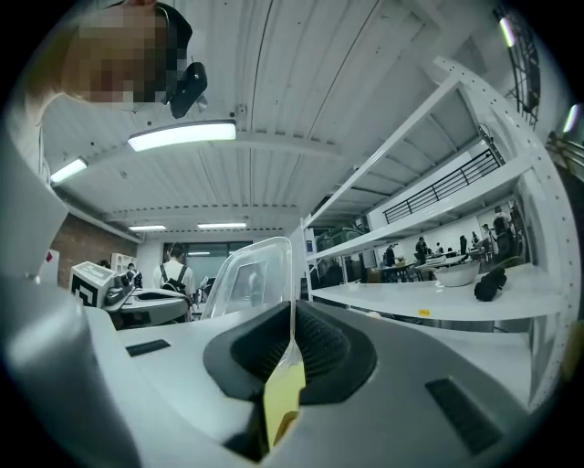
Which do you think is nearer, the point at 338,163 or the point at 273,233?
the point at 338,163

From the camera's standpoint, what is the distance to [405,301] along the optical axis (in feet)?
1.97

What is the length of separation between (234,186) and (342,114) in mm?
2149

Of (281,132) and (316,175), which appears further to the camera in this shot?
(316,175)

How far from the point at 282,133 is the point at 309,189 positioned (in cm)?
145.1

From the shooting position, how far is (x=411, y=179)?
93.0 centimetres

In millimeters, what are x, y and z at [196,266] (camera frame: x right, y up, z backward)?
(-3414, -1192, -4308)

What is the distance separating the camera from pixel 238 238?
475.4cm

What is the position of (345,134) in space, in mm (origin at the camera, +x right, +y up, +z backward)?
(730, 1348, -1595)

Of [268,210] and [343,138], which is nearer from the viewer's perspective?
[343,138]

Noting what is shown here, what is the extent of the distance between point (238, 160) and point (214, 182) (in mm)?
728

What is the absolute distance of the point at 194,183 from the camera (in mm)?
2157

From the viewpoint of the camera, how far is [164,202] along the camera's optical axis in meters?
2.47

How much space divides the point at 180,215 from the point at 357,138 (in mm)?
3797

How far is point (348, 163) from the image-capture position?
181.9cm

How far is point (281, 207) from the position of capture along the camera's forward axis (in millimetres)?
3473

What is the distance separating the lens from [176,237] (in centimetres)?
415.5
